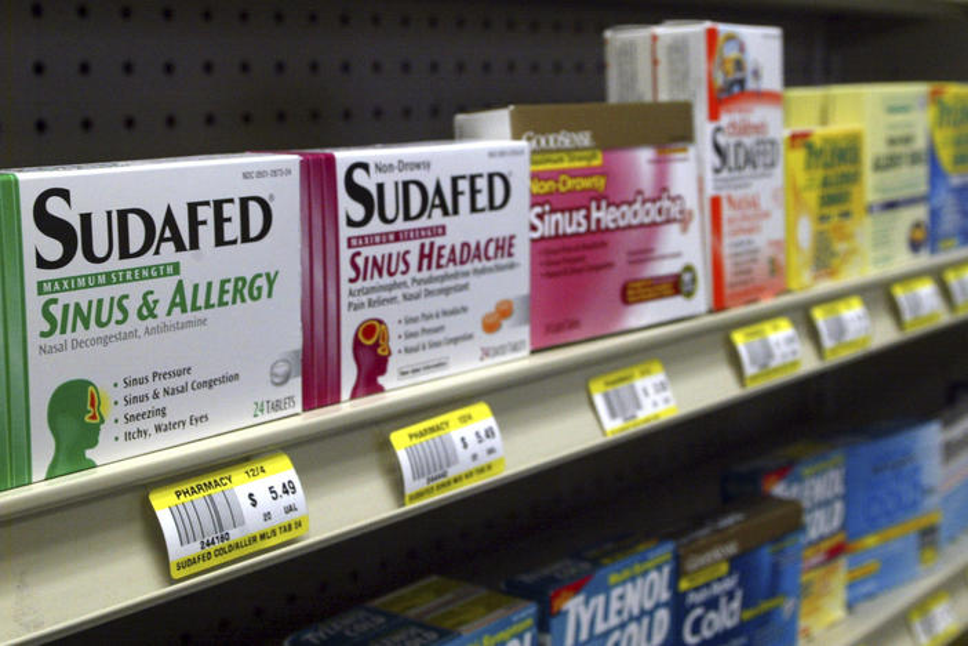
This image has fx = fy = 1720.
**How far is pixel (225, 75) from the price tag seen at (229, 514)?
[A] 55 cm [B] 38 cm [C] 26 cm**
C

**How distant is the children's sudafed box seen at (728, 141) from pixel (371, 104)?
[A] 9 cm [B] 32 cm [C] 17 cm [D] 59 cm**
C

**What is the distance between the camera and the children's sudafed box seen at (728, 141)?
[A] 79 cm [B] 46 cm [C] 134 cm**
A

**What's the distance to the price tag seen at (229, 514) from the camera position?
[A] 19 cm [B] 96 cm [C] 56 cm [D] 33 cm**
C

**Is pixel (225, 75) nearer the camera than pixel (117, 522) is?
[A] No [B] Yes**
A

**i need the depth for pixel (477, 2)
[A] 253 cm [B] 178 cm [C] 125 cm [D] 88 cm**
D

**distance pixel (477, 2) and pixel (117, 522)
[A] 42 cm [B] 92 cm**
A

